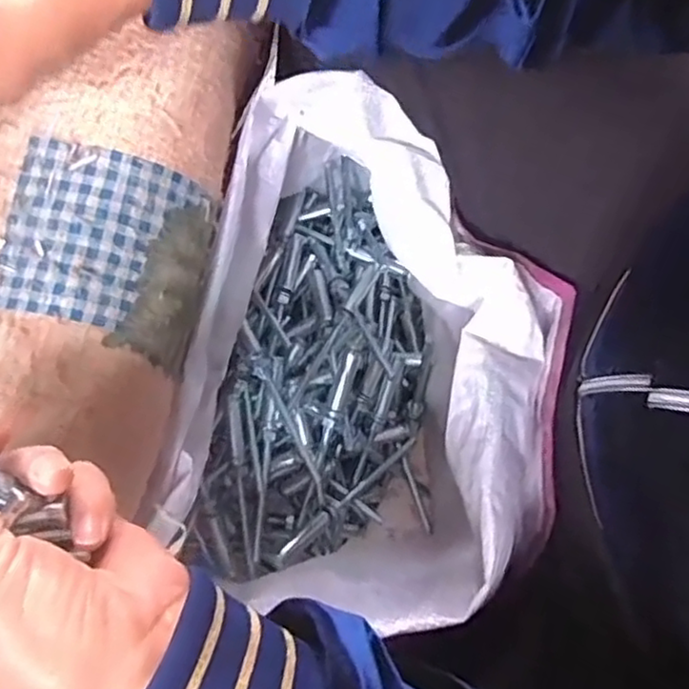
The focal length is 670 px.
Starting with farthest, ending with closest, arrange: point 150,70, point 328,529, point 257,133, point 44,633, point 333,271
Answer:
point 333,271
point 328,529
point 257,133
point 150,70
point 44,633

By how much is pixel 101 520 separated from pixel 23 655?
5.0 centimetres

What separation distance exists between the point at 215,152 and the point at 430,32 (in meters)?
0.126

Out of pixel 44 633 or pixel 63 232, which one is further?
pixel 63 232

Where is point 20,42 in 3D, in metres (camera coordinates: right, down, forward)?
(-0.121, -0.113, 0.237)

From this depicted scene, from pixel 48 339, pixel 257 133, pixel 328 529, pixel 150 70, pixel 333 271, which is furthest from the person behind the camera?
pixel 333 271

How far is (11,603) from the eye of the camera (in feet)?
0.667

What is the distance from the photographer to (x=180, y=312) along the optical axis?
327mm

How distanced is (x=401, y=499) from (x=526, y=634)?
6.68 inches

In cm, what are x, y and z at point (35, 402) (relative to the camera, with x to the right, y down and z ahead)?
(-13.2, 2.5, 27.9)

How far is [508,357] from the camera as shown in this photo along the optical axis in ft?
1.312

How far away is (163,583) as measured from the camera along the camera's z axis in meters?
0.233

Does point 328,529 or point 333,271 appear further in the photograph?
point 333,271

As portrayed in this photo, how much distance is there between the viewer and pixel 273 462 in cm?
48.3

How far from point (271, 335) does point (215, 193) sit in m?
0.174

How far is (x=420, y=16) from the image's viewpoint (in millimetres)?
285

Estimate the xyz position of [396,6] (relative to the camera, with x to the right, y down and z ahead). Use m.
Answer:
(0.022, -0.145, 0.282)

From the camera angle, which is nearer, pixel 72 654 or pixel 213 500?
pixel 72 654

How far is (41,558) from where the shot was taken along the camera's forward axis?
215mm

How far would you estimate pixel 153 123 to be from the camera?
1.033 ft

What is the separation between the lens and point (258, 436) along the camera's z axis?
0.482 m

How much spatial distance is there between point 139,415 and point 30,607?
120mm

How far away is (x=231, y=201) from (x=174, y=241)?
0.213 feet
